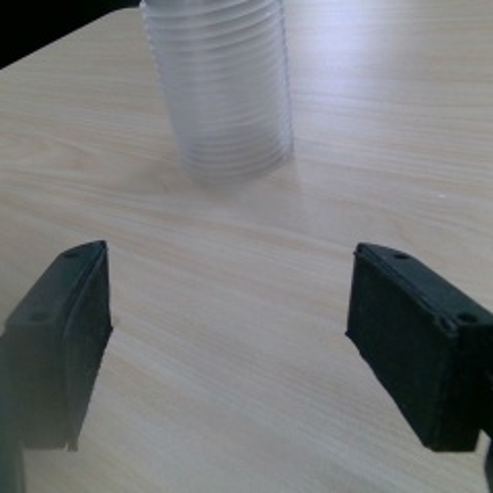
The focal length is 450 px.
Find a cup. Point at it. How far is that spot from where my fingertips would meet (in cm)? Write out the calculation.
Where the fingertips would meet: pixel (225, 280), depth ≈ 11.2 cm
Cup: pixel (216, 38), depth ≈ 20.3 cm
Forward = object depth - fingertip depth = 20.3 - 11.2 = 9.1 cm
Right of the fingertips ≈ 0.4 cm
Down from the fingertips ≈ -10.4 cm
Distance = √(forward² + right² + down²) = √(9.1² + 0.4² + (-10.4)²) = 13.8 cm
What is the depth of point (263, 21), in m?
0.206
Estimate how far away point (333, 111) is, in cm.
28.7
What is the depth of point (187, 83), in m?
0.222
